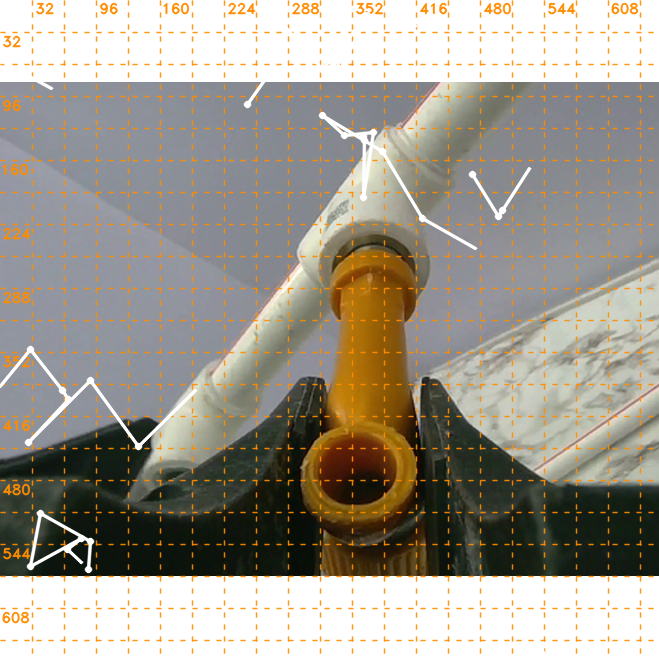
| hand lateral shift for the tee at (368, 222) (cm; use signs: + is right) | -0.3 |
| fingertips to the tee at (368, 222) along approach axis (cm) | 5.1 |
